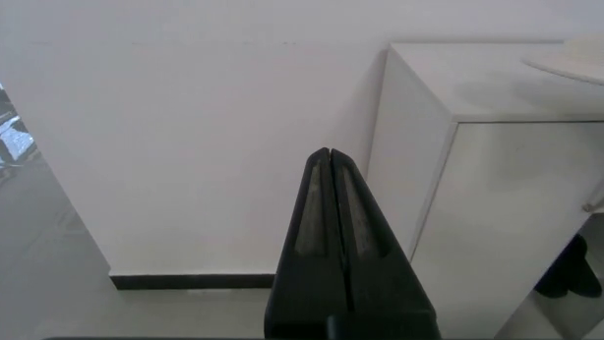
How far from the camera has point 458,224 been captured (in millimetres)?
407

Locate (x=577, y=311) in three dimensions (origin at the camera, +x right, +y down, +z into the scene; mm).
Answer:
(630, 325, 707)

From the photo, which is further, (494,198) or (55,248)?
(55,248)

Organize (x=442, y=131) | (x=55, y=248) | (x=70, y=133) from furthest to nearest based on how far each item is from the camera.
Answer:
(x=55, y=248) → (x=70, y=133) → (x=442, y=131)

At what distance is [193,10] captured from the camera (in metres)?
0.511

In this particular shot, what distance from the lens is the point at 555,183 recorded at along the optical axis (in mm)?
374

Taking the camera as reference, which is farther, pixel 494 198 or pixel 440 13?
pixel 440 13

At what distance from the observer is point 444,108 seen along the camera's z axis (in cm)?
34.4

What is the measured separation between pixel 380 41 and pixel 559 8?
0.302 metres

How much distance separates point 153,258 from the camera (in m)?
0.878

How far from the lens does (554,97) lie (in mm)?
349

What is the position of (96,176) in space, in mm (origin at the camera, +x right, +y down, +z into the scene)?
(-455, 14, 701)

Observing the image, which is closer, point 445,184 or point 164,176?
point 445,184

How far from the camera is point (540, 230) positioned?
43.2cm

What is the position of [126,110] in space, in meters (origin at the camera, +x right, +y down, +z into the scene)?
(-0.337, -0.115, 0.610)

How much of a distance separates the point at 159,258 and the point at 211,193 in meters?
0.300

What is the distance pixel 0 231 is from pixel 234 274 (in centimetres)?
90.0

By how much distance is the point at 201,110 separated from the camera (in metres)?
0.616

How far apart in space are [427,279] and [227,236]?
1.717ft

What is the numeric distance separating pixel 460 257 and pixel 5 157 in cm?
184.8

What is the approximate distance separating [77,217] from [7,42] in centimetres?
81.1

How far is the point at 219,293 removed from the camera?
3.127 ft

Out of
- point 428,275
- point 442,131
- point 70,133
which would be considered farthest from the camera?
point 70,133
